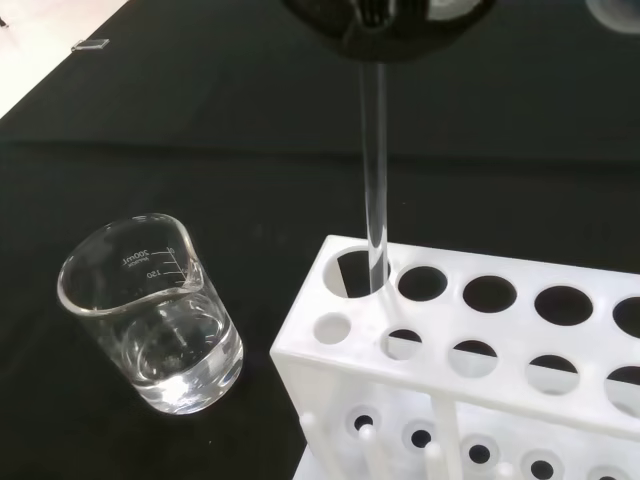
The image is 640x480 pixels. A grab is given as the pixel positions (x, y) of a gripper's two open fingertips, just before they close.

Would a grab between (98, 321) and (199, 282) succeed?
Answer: No

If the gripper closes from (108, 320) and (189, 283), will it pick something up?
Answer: No

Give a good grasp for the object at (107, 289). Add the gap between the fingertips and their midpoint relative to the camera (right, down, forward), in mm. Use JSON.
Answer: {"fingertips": [[65, 345], [219, 251]], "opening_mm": 90, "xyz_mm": [-93, 29, 323]}

